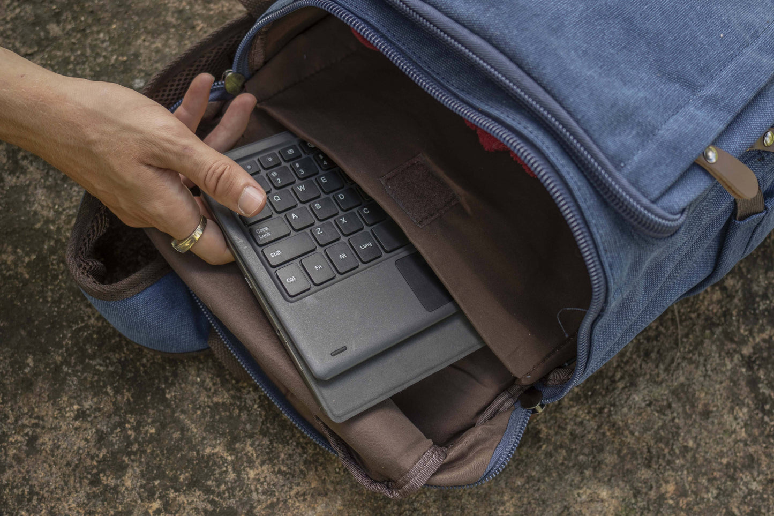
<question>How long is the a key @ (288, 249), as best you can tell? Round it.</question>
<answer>3 cm</answer>
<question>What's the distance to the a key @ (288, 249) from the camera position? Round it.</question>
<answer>42 cm</answer>
